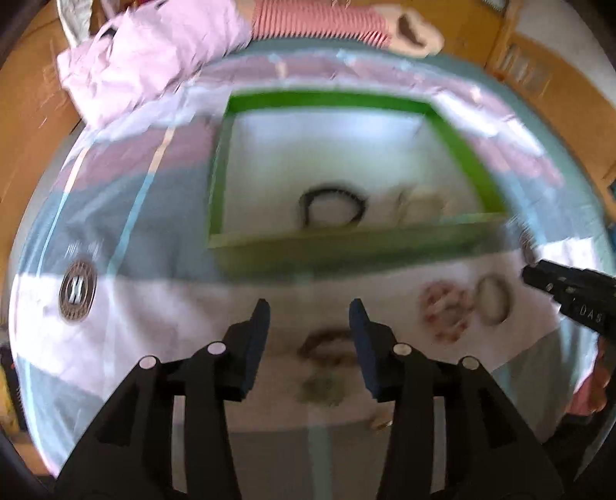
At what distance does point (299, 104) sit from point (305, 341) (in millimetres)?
265

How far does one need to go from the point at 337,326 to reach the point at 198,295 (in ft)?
0.404

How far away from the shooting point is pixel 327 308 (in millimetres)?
195

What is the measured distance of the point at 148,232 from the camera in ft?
0.714

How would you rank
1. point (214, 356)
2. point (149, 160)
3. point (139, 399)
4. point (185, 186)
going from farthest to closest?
point (149, 160) > point (185, 186) > point (214, 356) > point (139, 399)

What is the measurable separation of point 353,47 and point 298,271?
0.813 m

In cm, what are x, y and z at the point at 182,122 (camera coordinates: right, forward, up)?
(-20.7, 31.4, 20.2)

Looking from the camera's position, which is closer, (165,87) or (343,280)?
(343,280)

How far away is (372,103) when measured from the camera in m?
0.266

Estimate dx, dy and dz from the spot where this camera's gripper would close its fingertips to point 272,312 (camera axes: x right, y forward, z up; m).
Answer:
(-0.029, 0.060, -0.022)

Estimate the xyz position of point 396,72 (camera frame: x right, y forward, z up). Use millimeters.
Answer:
(233, 471, 453)

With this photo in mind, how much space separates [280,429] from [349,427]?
5.6 centimetres

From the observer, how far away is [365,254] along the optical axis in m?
0.194

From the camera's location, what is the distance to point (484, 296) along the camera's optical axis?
8.03 inches

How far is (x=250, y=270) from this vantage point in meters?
0.189

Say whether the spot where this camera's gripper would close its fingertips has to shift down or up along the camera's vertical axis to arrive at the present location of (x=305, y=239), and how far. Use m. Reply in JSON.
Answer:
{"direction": "up", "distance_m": 0.038}

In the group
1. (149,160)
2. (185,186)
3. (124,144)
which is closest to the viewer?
(185,186)

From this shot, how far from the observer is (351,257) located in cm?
19.4

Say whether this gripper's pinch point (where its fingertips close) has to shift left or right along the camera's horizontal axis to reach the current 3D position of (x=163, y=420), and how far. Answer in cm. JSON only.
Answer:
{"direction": "left", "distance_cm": 4.4}

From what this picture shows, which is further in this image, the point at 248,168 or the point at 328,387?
the point at 248,168

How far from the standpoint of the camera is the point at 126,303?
178 mm

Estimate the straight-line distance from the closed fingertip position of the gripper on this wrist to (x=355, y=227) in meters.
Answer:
0.059

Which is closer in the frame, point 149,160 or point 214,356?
point 214,356

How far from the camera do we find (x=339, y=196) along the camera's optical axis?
0.819ft

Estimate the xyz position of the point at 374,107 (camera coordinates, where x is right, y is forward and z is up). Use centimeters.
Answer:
(8.9, 27.2, 18.5)

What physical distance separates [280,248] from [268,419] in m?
0.137

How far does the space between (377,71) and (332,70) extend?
0.421ft
